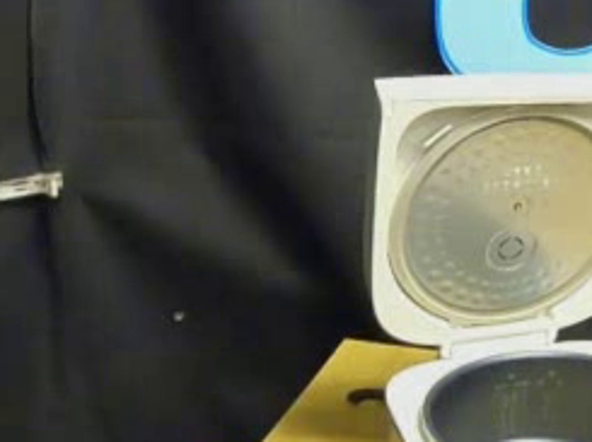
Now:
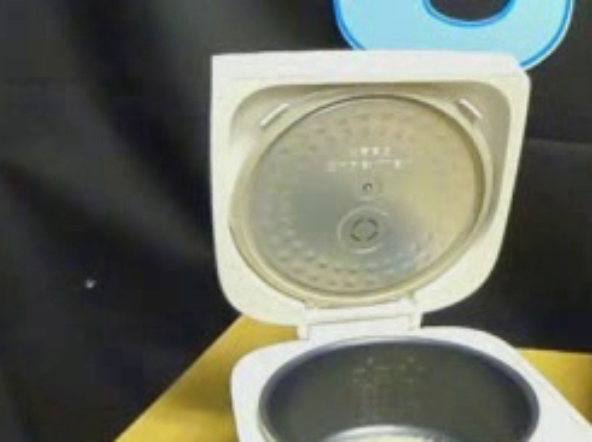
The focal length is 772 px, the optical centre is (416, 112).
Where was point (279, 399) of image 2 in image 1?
[439, 414]
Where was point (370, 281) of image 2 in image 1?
[513, 298]
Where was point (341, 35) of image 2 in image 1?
[446, 63]
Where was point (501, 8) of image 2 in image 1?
out of view
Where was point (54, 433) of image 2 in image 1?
out of view
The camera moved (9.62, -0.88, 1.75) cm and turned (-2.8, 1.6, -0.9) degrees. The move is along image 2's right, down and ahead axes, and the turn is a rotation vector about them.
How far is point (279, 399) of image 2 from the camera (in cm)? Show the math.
In image 1: (439, 414)
Lens distortion: too large to triangulate
Depth by eye ≈ 52.1 cm
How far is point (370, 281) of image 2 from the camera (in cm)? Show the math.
In image 1: (513, 298)
Lens distortion: too large to triangulate
Depth by eye ≈ 60.4 cm
